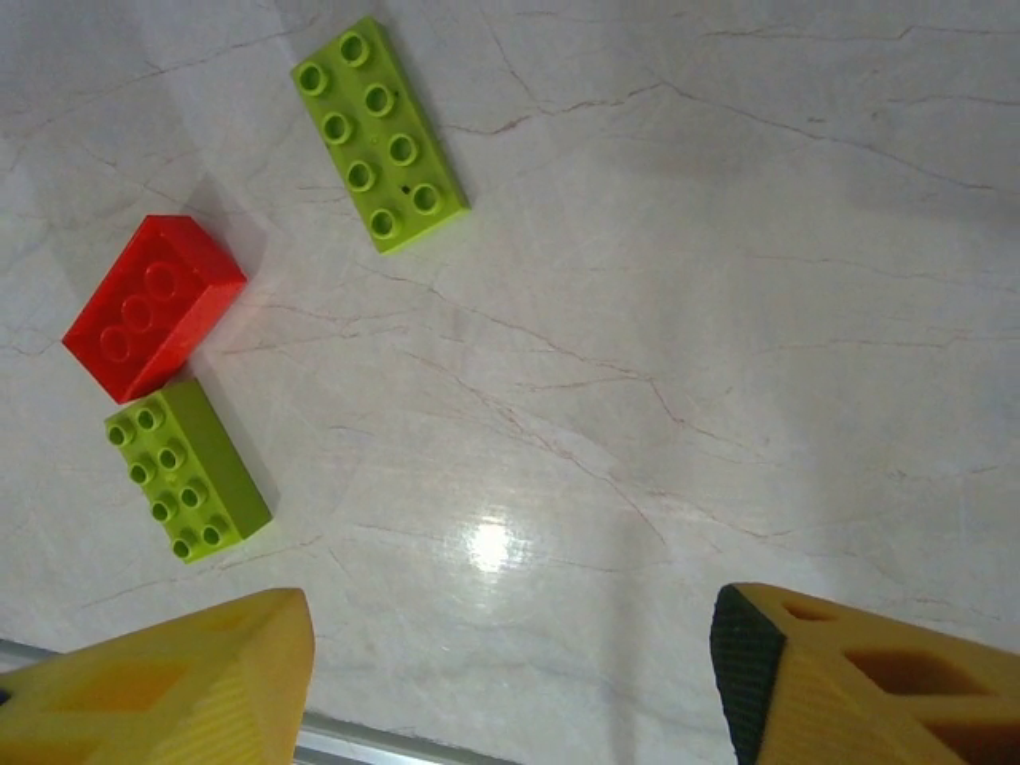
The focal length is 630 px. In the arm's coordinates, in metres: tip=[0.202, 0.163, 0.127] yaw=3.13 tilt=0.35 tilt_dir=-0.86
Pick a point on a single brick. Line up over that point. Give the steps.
Single brick: pixel (381, 131)
Going straight down, the gripper lands at: (595, 422)
Error right in the picture: about -0.064 m
Error up in the picture: about 0.091 m
Picture right, in the arm's axes = (cos(yaw), sin(yaw)) = (cos(3.13), sin(3.13)) = (-1.000, 0.012)
Picture up, in the arm's axes = (-sin(yaw), cos(yaw)) = (-0.012, -1.000)
Move = error right * picture right + error up * picture up = -0.064 * (-1.000, 0.012) + 0.091 * (-0.012, -1.000) = (0.063, -0.092) m
Goal = tip + move = (0.202, 0.163) + (0.063, -0.092) = (0.265, 0.071) m
Length of the move = sqrt(0.063^2 + (-0.092)^2) = 0.112 m
Lined up before the move (within 0.02 m)? 0.112 >= 0.02, so no
